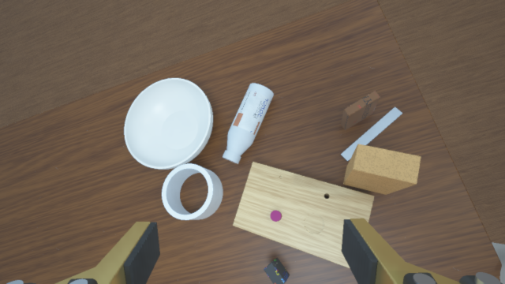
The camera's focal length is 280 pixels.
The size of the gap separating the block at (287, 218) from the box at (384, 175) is 8 mm.
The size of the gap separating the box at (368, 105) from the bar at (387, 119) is 16 mm.
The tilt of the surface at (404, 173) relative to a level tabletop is 0 deg.
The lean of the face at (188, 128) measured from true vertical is 90 deg.
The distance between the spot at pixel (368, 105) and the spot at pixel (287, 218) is 206 mm.
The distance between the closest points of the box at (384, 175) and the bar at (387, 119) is 8 mm.
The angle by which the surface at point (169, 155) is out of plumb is 62 deg.
